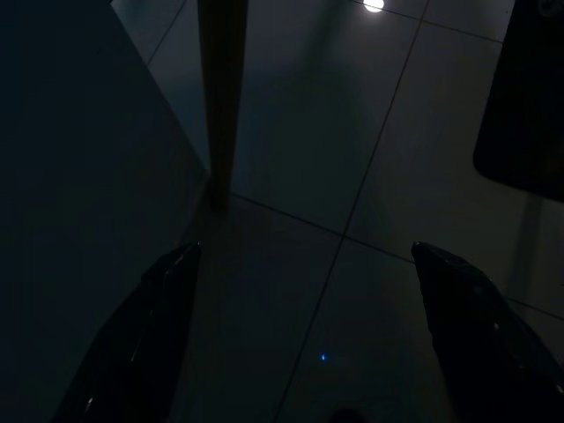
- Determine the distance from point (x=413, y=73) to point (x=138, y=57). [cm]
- They're about 68.7 cm apart.
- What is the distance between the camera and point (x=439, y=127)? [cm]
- Depth: 82.6 cm.
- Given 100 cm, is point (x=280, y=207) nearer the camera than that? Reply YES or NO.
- YES.
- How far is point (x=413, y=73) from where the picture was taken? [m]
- The camera is 0.864 m from point (x=413, y=73).
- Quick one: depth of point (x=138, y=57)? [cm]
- Point (x=138, y=57) sits about 39.0 cm away.
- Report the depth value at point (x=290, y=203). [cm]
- Approximately 77.5 cm.
